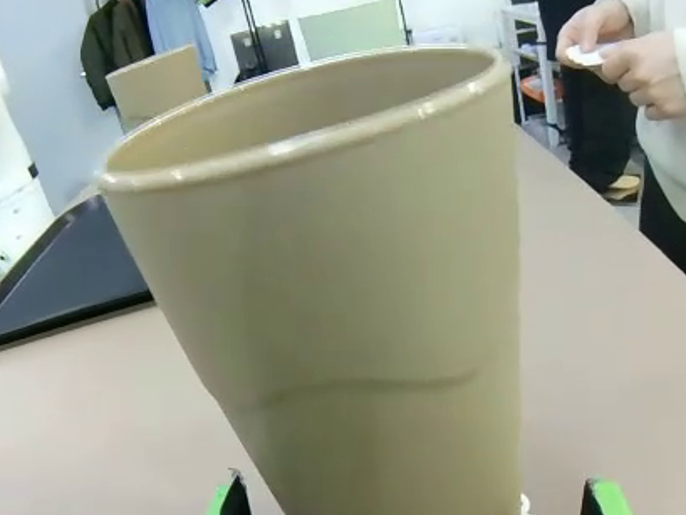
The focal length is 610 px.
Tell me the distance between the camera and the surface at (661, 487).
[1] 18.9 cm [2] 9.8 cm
1
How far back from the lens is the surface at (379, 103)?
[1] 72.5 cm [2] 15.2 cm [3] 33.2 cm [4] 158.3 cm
2
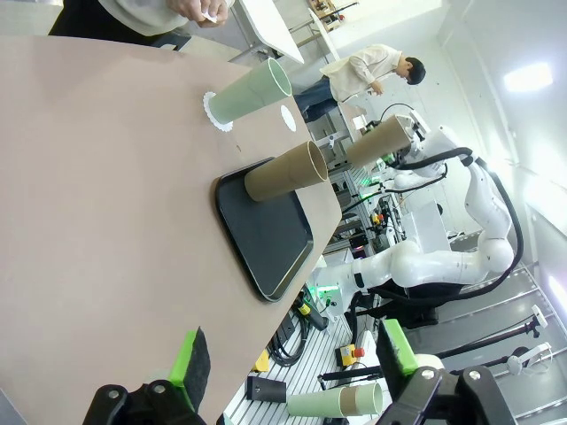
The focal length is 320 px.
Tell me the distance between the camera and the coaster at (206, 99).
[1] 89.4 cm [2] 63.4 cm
2
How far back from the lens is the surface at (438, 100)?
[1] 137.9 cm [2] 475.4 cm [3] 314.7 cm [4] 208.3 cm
2
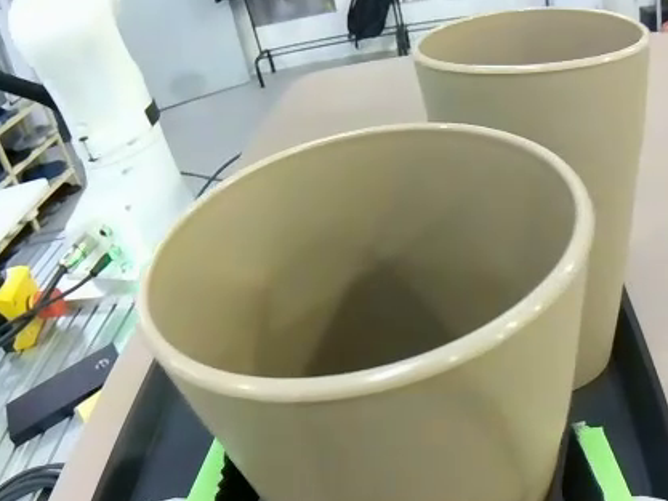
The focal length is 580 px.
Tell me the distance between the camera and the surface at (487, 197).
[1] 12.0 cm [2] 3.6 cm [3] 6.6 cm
1
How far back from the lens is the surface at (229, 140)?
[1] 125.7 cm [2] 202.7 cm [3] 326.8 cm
3
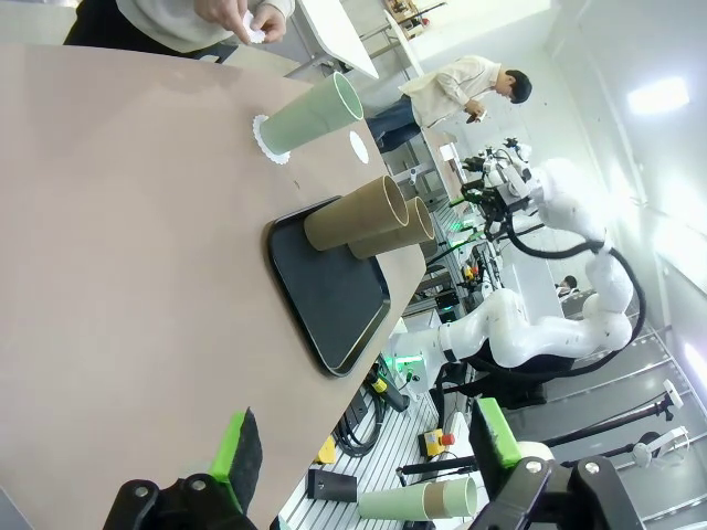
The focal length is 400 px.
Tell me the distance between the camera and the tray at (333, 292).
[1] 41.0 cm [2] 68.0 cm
2
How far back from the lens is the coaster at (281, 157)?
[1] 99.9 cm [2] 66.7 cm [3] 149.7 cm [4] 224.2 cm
2
